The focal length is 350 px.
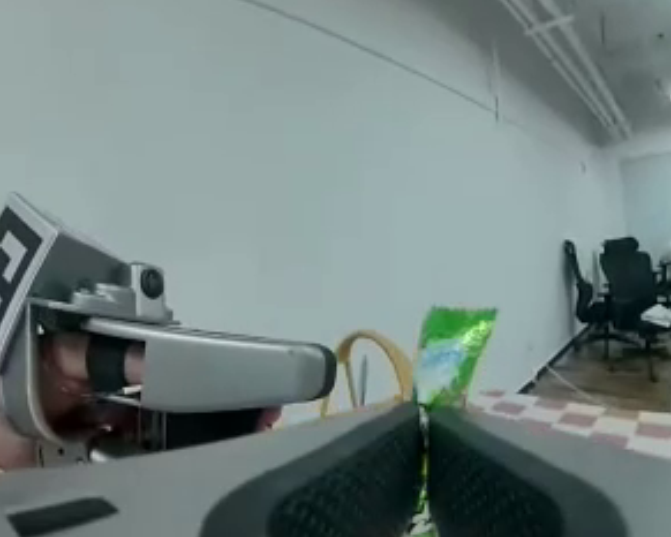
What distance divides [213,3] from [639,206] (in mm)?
5454

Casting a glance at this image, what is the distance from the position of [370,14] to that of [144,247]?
140.4 cm

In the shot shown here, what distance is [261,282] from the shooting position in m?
1.169

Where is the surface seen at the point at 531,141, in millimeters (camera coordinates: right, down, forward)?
(1576, -1036, 2396)

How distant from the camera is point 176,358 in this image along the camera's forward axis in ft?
0.453

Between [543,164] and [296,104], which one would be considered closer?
[296,104]

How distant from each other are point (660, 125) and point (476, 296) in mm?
4410

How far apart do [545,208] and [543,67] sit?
1.545 m

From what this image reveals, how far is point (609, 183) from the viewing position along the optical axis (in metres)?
3.899

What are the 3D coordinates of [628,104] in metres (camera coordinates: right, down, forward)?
(4.184, -2.367, 3.515)

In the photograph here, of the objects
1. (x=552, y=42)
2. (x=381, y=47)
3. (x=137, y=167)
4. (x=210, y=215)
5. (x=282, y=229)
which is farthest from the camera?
(x=552, y=42)

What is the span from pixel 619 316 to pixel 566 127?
7.070 ft

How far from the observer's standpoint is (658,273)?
3.098 metres

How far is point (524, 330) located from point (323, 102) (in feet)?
6.654

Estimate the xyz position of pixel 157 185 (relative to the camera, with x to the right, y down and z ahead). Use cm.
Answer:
(-52.3, -22.6, 98.4)

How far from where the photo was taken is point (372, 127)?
143.4 cm

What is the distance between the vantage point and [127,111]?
0.917m

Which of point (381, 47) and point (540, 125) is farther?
point (540, 125)

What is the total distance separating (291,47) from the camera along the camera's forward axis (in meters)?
1.198

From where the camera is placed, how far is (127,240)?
944 mm

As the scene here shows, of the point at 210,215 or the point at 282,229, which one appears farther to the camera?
the point at 282,229

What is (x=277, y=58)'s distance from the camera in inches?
45.99

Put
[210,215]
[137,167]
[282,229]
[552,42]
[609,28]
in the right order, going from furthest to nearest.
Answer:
[609,28], [552,42], [282,229], [210,215], [137,167]
